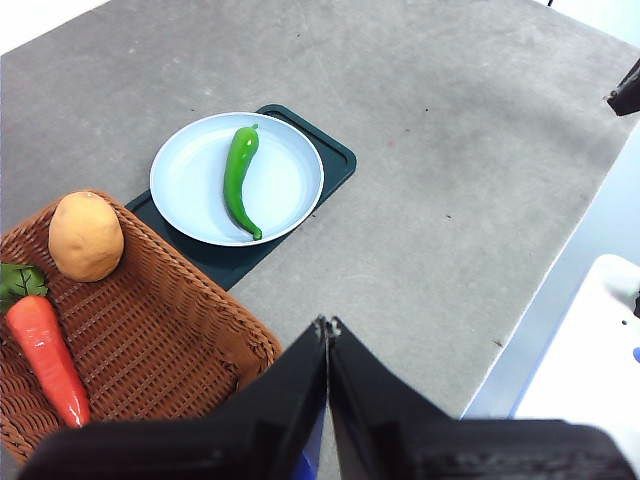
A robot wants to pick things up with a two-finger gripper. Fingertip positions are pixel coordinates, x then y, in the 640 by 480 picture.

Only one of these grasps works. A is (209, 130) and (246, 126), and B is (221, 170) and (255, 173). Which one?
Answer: B

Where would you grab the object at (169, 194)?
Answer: [[216, 184], [257, 179]]

